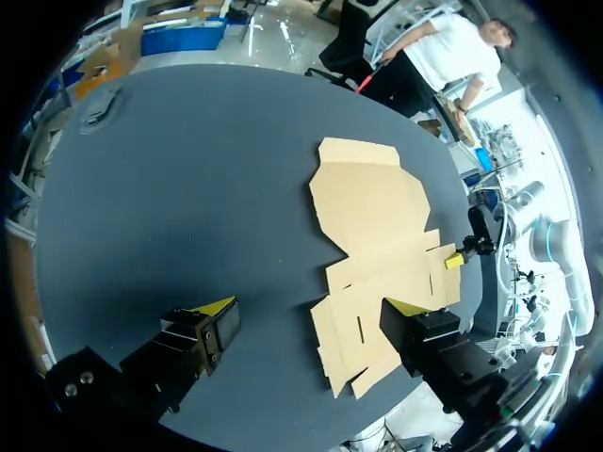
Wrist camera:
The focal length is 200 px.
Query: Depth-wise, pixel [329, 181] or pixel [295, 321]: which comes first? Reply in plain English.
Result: For pixel [329, 181] versus pixel [295, 321], closer to the camera is pixel [295, 321].
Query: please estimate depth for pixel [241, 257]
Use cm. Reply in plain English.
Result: The camera sees pixel [241, 257] at a depth of 20.5 centimeters.
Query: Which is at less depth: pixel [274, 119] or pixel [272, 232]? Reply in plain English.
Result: Out of pixel [274, 119] and pixel [272, 232], closest to the camera is pixel [272, 232].
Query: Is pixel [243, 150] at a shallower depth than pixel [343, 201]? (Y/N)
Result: Y.
